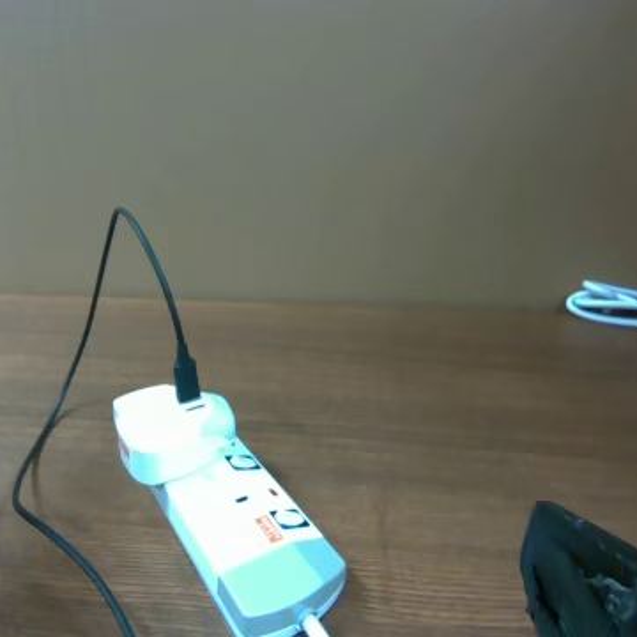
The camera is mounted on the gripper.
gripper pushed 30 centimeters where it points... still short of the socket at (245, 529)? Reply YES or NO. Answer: NO
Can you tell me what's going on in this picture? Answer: A white charger with a black cable is plugged into a power strip lying on a brown wood-grain surface in front of a plain wall or panel.
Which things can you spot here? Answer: A white power strip, a white plug-in charger, a black cable, a coiled white cable at the right edge and part of a dark object at the bottom right, all on a brown wooden surface.
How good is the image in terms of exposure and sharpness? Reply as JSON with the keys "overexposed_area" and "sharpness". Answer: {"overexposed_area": "the top of the white charger and nearby power strip", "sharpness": "slightly soft"}
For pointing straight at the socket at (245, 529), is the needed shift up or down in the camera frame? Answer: down
